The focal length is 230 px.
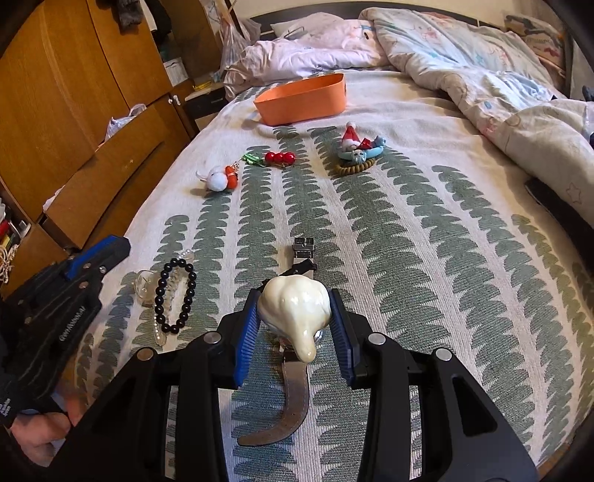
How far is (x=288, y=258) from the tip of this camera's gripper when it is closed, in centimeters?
9.8

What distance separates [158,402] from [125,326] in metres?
0.225

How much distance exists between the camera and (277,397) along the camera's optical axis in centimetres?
14.0

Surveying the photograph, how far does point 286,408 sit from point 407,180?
0.821 feet

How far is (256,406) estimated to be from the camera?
5.38 inches

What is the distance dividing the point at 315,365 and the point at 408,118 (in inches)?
16.34

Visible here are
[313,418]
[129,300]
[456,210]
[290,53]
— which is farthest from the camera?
[290,53]

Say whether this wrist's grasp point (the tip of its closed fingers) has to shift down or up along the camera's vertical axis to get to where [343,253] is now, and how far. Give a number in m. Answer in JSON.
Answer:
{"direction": "up", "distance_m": 0.022}

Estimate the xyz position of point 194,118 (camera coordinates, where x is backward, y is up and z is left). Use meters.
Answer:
(-1.425, 0.881, 0.730)

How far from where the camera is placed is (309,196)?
0.271 meters

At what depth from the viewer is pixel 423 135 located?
309 millimetres

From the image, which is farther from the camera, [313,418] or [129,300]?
[129,300]

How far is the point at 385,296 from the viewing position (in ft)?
0.540

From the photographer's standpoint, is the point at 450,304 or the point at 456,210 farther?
the point at 456,210

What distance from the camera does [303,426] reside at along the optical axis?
0.394 feet

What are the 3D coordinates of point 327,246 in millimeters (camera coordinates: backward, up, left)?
(-213, -8, -32)

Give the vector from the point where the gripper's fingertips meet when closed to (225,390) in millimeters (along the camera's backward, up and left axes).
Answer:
(-19, -86, 55)

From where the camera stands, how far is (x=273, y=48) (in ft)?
2.289

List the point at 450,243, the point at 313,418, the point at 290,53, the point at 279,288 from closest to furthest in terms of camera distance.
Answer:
the point at 279,288, the point at 313,418, the point at 450,243, the point at 290,53

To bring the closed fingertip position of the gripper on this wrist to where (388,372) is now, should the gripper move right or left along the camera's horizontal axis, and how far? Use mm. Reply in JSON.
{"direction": "right", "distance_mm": 27}

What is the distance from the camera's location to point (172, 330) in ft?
0.624

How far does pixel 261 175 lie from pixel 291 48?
761 millimetres

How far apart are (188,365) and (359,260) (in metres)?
0.160

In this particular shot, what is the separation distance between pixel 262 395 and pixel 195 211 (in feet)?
0.852

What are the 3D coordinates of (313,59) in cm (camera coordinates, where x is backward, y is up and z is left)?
(-68.2, 68.0, -7.8)

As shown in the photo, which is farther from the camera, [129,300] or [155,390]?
[129,300]

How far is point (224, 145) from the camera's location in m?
0.428
